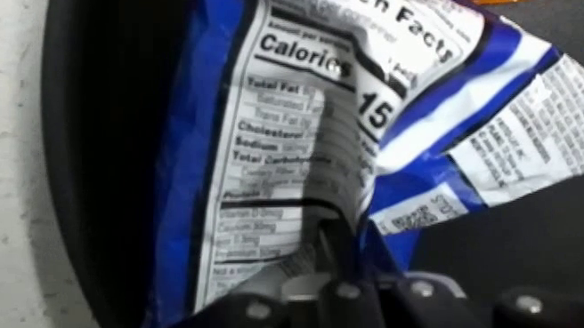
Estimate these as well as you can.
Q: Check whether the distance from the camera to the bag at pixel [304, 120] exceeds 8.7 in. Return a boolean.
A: False
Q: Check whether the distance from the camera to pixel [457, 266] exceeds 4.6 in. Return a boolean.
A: True
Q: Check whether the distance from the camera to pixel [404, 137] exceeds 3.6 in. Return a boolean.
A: True
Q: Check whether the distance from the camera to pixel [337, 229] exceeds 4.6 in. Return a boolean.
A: True
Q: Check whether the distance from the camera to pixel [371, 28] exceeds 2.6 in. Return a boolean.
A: True
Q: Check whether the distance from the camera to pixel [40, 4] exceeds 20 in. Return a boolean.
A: False
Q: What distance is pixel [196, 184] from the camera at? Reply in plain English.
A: The camera sees pixel [196, 184] at a depth of 6.2 in.
